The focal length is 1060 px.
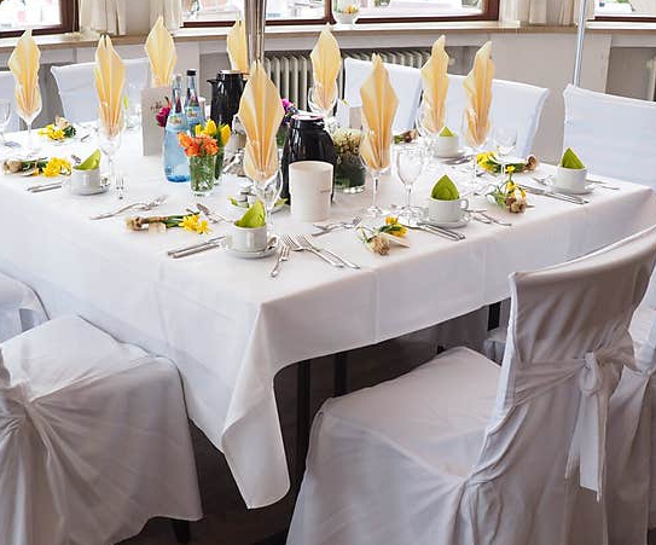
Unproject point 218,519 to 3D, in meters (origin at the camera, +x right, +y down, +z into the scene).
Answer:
(-0.27, 0.60, 2.59)

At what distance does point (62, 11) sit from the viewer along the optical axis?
5.16m

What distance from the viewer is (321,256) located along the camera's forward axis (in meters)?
2.29

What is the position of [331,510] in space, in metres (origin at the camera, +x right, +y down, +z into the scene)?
(0.01, 0.49, 2.20)

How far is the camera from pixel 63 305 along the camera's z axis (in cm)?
275

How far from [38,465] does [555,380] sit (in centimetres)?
106

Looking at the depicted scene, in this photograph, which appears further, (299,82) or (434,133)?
(299,82)

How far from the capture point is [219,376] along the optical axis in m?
2.19

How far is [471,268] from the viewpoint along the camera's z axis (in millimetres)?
2447

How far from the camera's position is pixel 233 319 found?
6.91 feet

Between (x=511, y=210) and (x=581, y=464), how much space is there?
0.78 meters

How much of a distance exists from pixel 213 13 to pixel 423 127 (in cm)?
277

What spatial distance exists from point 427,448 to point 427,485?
7 centimetres

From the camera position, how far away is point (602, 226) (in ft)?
9.06

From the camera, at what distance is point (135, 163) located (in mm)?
3112

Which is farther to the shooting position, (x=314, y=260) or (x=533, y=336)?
(x=314, y=260)

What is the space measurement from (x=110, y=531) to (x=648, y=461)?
1.19 m

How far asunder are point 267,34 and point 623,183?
2686 mm

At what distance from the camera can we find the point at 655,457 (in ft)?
7.99

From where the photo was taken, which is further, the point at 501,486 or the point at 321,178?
the point at 321,178

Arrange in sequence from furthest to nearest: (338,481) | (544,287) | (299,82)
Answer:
(299,82) → (338,481) → (544,287)

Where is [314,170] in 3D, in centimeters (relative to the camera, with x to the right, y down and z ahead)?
(-3, -24, 254)

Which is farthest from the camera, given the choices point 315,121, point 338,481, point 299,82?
point 299,82
